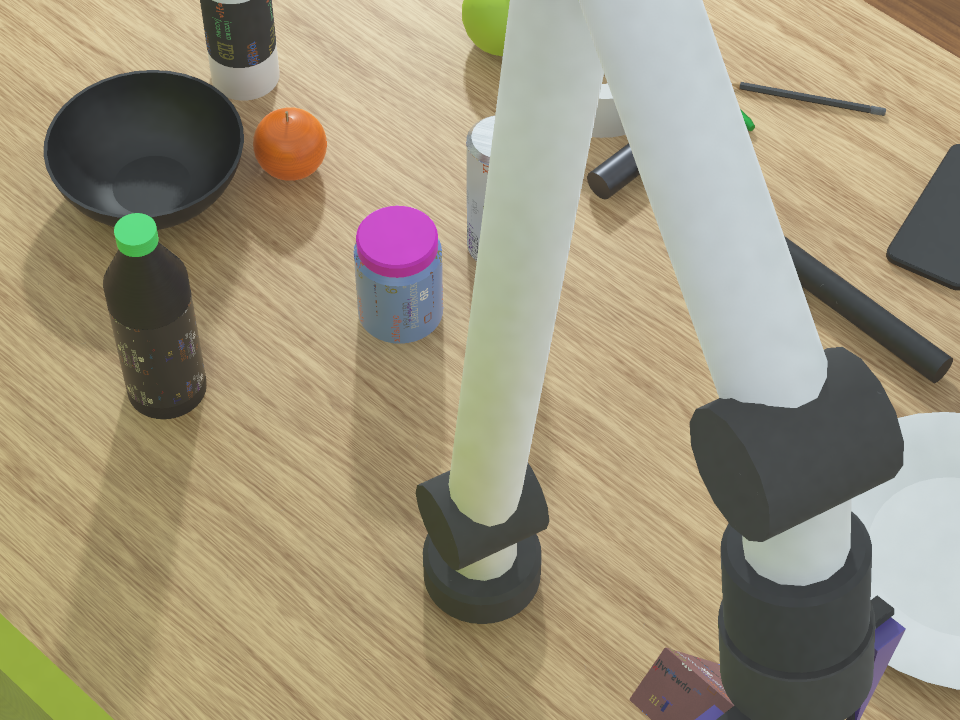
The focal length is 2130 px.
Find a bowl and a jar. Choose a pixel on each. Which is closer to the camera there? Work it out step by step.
Bowl: pixel (144, 147), depth: about 181.7 cm
Jar: pixel (398, 274), depth: about 162.7 cm
Depths: 162.7 < 181.7
Closer to the camera: jar
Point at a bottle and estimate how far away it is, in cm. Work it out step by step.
Position in the image: (153, 322)
Edges: (111, 324), (193, 307)
Size in the image = sqrt((193 - 111)^2 + (324 - 307)^2) = 84 px
Real size: about 6.1 cm
Distance from the camera = focal length * real size / size in the image = 2130 * 6.1 / 84 = 154.7 cm
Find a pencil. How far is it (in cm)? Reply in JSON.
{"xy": [810, 98], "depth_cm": 185.1}
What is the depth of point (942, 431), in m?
1.631
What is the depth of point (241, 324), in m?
1.711
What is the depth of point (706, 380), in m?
1.678
